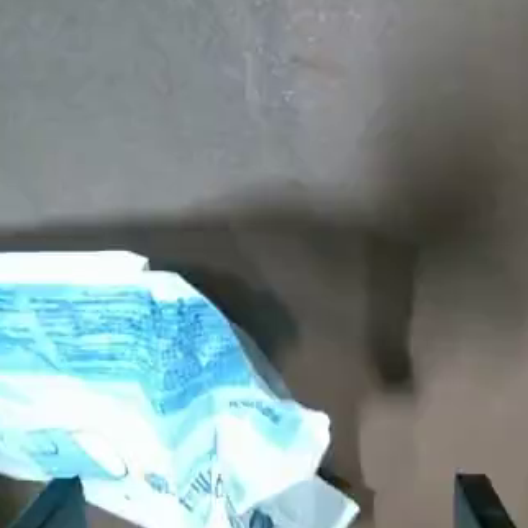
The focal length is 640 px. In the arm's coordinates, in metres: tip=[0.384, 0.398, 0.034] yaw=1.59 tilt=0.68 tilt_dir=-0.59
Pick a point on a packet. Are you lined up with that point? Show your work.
Packet: pixel (87, 371)
Going straight down, the gripper lands at: (300, 439)
Error right in the image ~ -0.070 m
Error up in the image ~ -0.005 m, after correcting for the viewing angle (in raw pixels, the point is above the landing spot)
Image right, in the arm's axes = (cos(yaw), sin(yaw)) = (cos(1.59), sin(1.59)) = (-0.019, 1.000)
Image up, in the arm's axes = (-sin(yaw), cos(yaw)) = (-1.000, -0.019)
Move = error right * image right + error up * image up = -0.070 * (-0.019, 1.000) + (-0.005) * (-1.000, -0.019) = (0.006, -0.070) m
New position = tip + move = (0.384, 0.398) + (0.006, -0.070) = (0.390, 0.328) m
Distance to move = sqrt(0.006**2 + (-0.070)**2) = 0.070 m
Lined up (within 0.02 m)? 0.070 >= 0.02, so no
